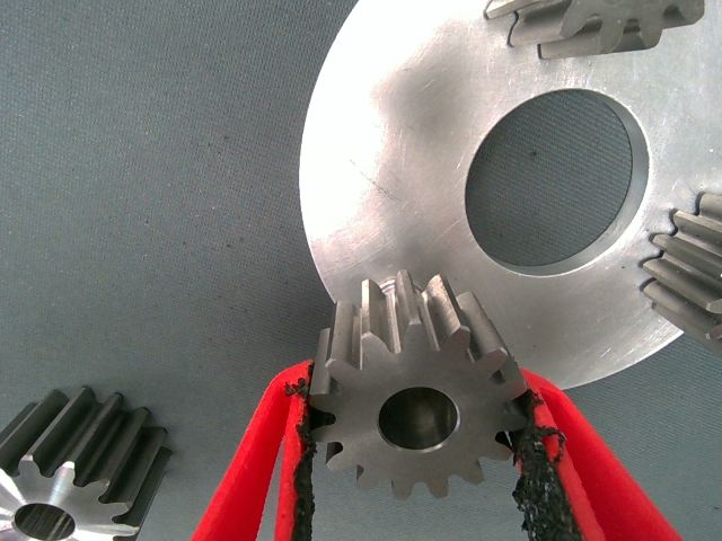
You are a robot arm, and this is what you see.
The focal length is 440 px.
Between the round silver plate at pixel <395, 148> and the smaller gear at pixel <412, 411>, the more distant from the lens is the round silver plate.
